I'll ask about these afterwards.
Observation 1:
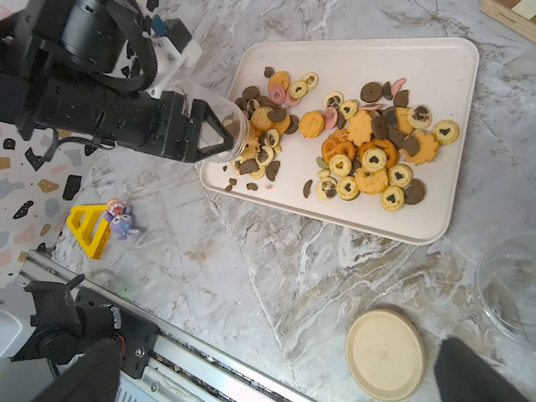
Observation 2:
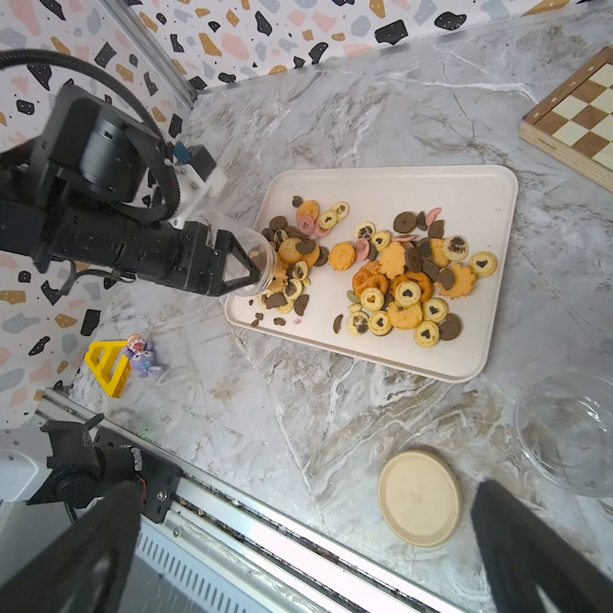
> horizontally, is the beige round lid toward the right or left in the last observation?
right
